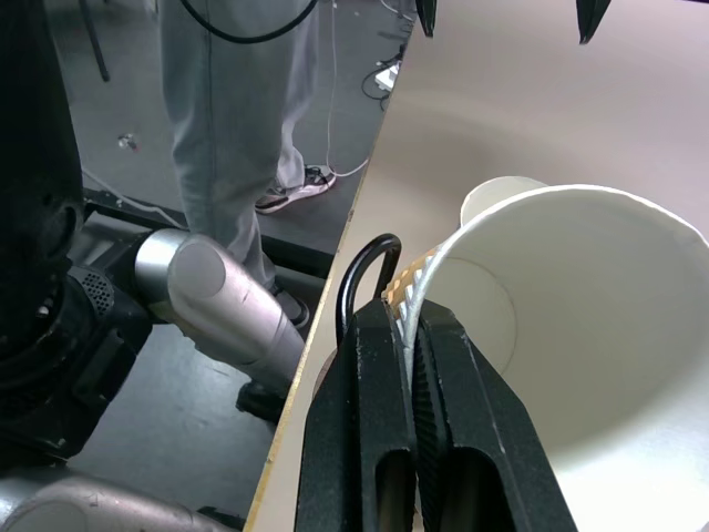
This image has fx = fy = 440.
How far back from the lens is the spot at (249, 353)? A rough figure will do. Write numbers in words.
Nineteen inches
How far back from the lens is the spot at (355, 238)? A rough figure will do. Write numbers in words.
Thirteen inches
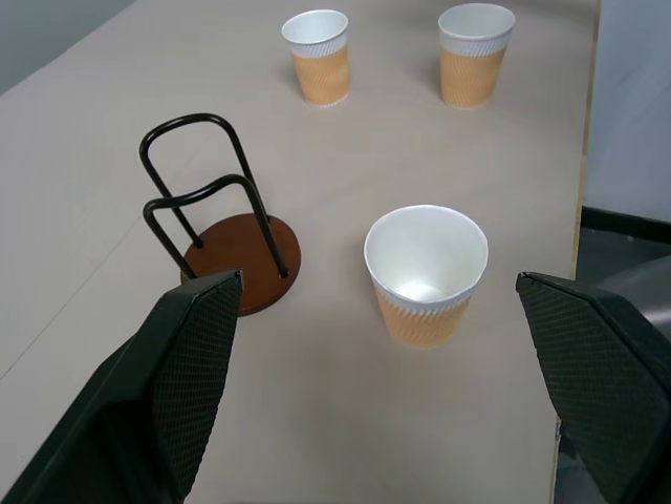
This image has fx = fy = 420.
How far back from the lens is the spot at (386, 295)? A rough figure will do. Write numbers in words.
Nine inches
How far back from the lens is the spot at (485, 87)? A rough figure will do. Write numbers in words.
Seventeen inches
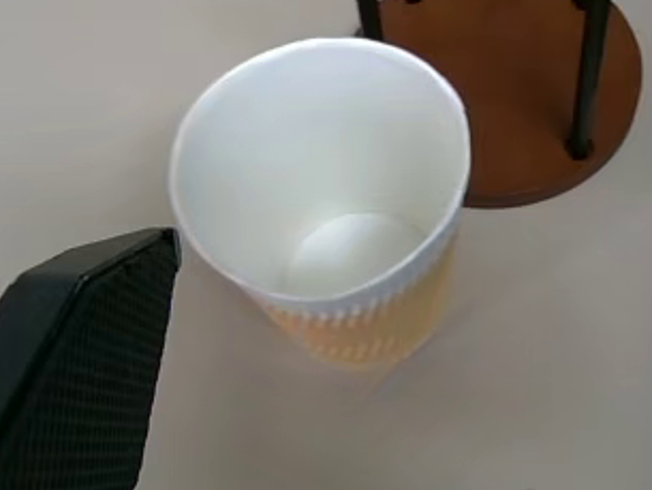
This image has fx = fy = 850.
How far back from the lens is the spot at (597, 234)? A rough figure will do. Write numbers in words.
Eleven inches
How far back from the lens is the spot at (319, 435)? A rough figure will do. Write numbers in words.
Ten inches
